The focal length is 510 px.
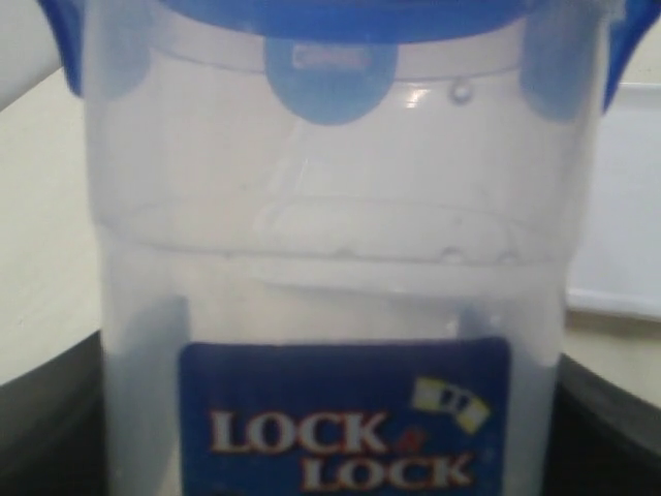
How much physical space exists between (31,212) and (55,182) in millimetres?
27

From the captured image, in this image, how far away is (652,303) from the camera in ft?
0.673

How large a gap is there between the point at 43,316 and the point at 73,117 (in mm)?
185

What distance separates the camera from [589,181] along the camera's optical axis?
262 mm

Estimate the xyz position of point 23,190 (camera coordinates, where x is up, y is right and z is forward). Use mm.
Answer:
(20, -180, 303)

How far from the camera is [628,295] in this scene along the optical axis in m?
0.209

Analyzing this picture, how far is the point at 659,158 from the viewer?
0.898 ft

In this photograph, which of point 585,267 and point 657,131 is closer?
point 585,267

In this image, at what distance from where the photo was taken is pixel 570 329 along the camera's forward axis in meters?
0.203

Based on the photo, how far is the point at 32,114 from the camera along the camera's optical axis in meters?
0.373

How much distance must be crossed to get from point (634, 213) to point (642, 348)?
7.8 cm

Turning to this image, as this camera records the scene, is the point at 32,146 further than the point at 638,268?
Yes

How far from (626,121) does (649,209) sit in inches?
3.09

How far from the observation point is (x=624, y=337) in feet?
0.649

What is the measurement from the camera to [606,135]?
29.1 centimetres

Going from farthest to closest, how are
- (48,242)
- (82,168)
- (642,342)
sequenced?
(82,168), (48,242), (642,342)

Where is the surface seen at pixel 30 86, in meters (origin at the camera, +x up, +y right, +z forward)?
(0.111, -0.239, 0.411)

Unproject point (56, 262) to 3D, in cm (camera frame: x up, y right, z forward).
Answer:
(-1.9, -13.6, 25.6)

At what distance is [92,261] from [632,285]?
246 mm

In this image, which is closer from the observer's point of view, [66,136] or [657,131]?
[657,131]

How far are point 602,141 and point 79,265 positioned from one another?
0.287 metres

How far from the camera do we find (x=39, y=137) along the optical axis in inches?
13.66

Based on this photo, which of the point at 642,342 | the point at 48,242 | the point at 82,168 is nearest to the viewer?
the point at 642,342
